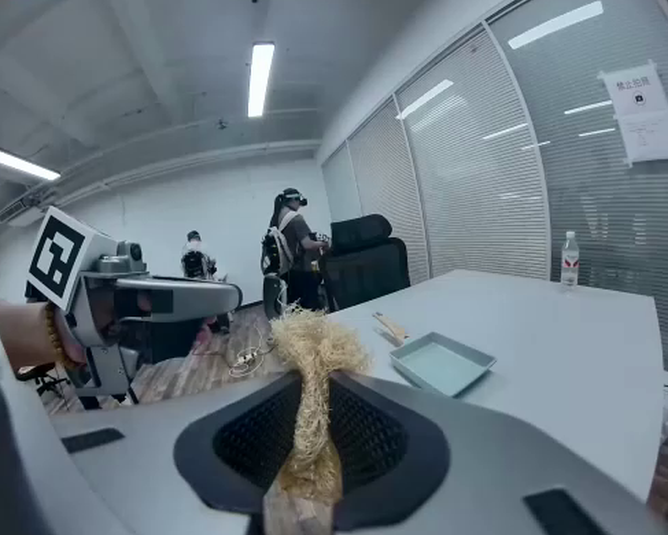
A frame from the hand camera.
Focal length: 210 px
Input: how far is the spot at [377, 128] from the spot at [272, 382] in real life
Measure in cm.
Output: 230.7 centimetres.
Input: Give a pixel on the fibres, and its distance along the optical axis in cm.
Output: [314, 353], 10.6 centimetres
Input: Work out how far the spot at [391, 259] is from the camera's viewpoint. Measure in cm.
Output: 100.2 centimetres.
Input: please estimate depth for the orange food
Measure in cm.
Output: I don't see any orange food in this image.
